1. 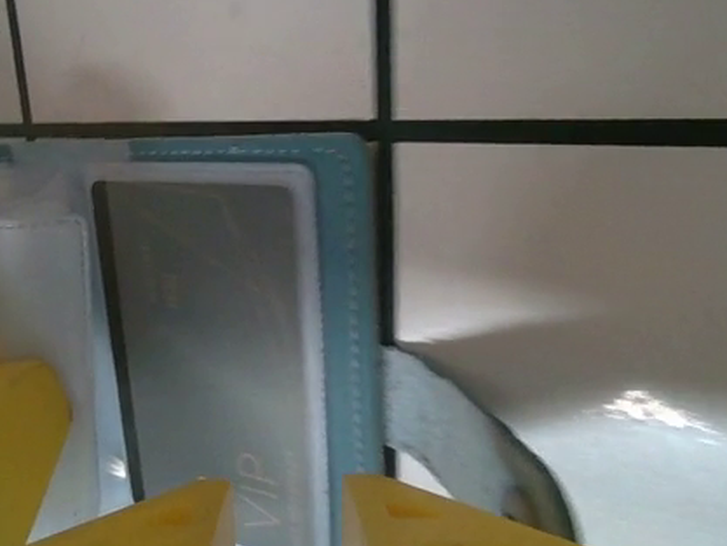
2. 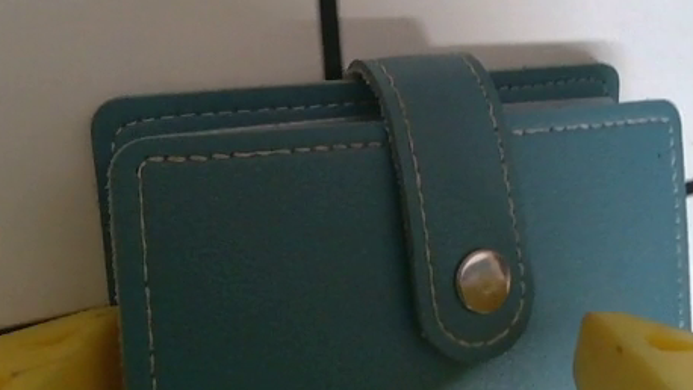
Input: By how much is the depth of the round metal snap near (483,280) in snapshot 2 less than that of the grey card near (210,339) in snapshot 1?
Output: 7.1 centimetres.
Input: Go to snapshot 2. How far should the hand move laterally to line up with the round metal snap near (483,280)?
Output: 1.7 centimetres right.
